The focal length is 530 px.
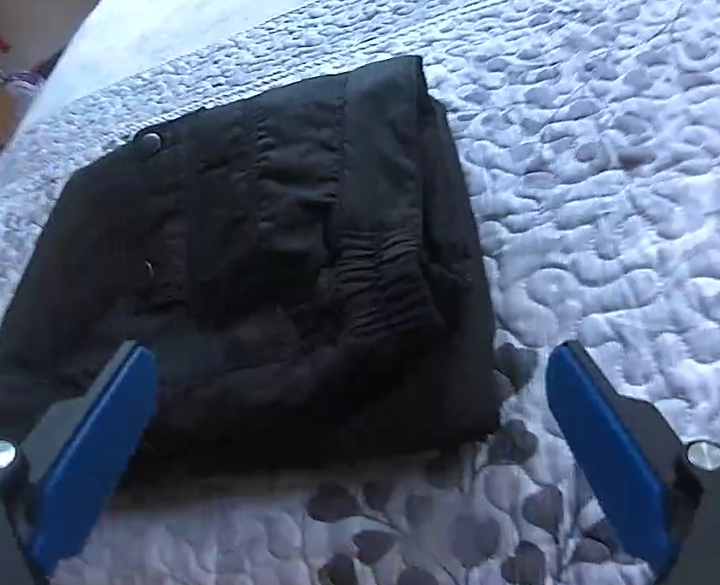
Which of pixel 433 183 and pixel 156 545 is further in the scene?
pixel 156 545

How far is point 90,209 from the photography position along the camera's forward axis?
313 mm

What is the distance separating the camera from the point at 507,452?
0.220 meters

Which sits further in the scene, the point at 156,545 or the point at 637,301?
the point at 156,545

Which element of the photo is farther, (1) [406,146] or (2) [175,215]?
(2) [175,215]

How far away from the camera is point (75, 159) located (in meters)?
0.577

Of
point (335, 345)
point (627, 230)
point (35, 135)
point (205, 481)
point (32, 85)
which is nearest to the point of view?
point (335, 345)

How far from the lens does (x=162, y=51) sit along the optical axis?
0.663 metres

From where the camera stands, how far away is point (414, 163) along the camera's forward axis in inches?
8.76

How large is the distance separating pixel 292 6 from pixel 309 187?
0.456 m

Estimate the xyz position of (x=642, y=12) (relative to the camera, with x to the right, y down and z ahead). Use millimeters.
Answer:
(217, -202, 312)

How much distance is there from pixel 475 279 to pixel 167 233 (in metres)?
0.169

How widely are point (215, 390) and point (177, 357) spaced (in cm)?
3.3

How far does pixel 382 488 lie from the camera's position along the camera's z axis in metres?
0.237

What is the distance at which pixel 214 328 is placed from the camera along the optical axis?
239 millimetres

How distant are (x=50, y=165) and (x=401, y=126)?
1.909ft

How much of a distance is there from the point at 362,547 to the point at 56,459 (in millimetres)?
180

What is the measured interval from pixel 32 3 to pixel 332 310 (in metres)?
2.593

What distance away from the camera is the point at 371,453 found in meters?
0.232

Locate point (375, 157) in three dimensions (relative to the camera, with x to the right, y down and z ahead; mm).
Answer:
(7, -59, 226)

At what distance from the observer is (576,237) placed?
10.00 inches

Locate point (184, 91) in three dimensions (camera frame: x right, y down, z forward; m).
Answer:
(-0.205, -0.227, 0.551)

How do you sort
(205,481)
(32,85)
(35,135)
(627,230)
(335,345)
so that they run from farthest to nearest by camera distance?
(32,85) > (35,135) > (205,481) > (627,230) > (335,345)
